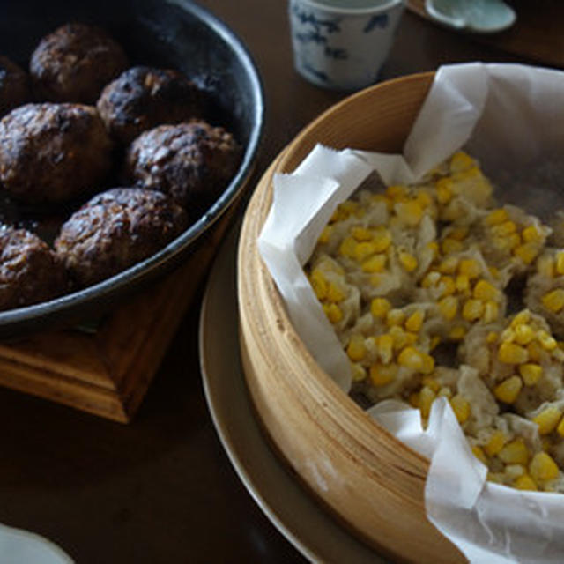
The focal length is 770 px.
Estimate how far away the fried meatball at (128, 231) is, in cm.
31.0
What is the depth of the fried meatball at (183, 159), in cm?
33.8
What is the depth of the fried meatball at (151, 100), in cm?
36.9
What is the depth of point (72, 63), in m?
0.391
